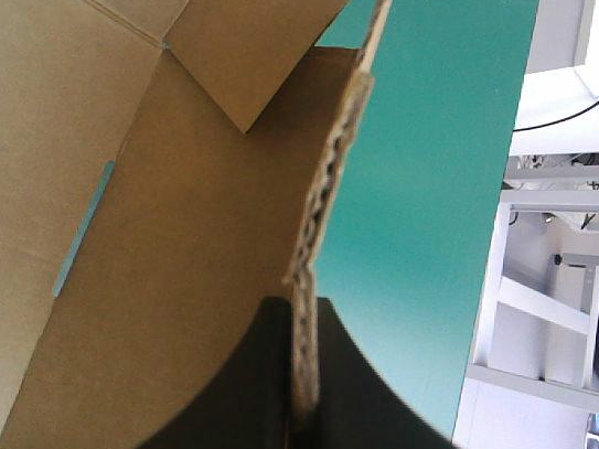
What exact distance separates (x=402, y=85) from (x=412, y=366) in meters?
0.208

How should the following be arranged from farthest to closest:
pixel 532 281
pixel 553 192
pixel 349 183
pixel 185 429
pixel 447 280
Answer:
pixel 532 281, pixel 553 192, pixel 447 280, pixel 349 183, pixel 185 429

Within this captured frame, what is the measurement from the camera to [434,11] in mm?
409

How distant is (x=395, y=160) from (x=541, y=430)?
2240 mm

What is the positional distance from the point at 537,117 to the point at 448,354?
84.3 centimetres

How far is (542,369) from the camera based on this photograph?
2.259 metres

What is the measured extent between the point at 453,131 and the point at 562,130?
2.842 ft

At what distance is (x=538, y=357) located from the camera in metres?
2.237

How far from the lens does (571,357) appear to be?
2.457m

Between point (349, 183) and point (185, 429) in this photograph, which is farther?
point (349, 183)

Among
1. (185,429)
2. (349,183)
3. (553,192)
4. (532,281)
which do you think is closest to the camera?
(185,429)

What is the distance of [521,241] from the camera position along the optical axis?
212.9 cm

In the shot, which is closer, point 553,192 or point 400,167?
point 400,167

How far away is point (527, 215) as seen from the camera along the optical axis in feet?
7.097

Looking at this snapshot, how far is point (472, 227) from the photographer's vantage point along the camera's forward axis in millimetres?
468

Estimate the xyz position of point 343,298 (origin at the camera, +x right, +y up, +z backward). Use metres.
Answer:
(0.029, -0.048, -0.357)

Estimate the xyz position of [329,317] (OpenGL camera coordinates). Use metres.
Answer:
(0.006, -0.018, -0.108)

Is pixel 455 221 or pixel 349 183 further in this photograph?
pixel 455 221

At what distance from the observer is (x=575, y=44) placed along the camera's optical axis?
34.73 inches

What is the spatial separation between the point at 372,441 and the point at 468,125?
16.52 inches

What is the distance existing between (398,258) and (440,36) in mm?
174

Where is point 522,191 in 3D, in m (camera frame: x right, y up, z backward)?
(0.724, 0.109, -1.793)

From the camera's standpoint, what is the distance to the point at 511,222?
2.070 metres
